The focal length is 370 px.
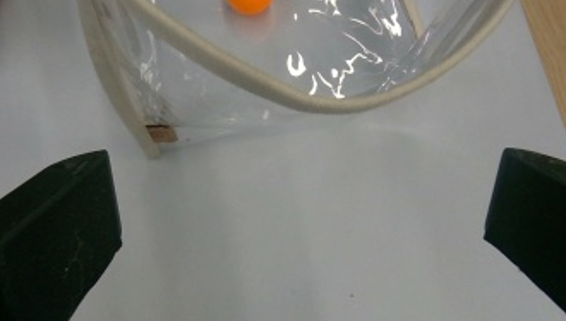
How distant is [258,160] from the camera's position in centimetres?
30.4

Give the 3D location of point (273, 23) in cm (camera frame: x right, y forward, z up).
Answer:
(-0.8, 32.3, 11.8)

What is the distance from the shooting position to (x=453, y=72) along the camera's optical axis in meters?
0.313

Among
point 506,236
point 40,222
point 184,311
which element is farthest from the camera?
point 184,311

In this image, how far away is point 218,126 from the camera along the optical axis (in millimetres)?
309

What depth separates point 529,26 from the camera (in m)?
0.317

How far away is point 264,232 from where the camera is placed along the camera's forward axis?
0.296m

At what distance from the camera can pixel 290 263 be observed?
0.961ft

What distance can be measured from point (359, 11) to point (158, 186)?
224 mm

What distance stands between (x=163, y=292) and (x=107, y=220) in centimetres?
23.6

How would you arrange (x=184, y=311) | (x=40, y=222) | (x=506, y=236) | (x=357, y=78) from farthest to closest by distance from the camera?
1. (x=357, y=78)
2. (x=184, y=311)
3. (x=506, y=236)
4. (x=40, y=222)

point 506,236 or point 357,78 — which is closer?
point 506,236

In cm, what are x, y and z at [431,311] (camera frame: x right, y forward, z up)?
(11.5, 28.7, -11.7)

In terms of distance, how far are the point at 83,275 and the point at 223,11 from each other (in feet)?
0.976

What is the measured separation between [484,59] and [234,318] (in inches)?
11.55

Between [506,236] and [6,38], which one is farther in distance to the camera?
[6,38]

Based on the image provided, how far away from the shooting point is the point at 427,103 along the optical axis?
0.310 m

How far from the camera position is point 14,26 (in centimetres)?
32.0

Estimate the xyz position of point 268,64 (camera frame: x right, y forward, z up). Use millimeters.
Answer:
(-12, 317, 81)

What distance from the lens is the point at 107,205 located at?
0.080 meters

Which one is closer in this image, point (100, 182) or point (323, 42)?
point (100, 182)

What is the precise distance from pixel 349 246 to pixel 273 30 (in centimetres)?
19.1
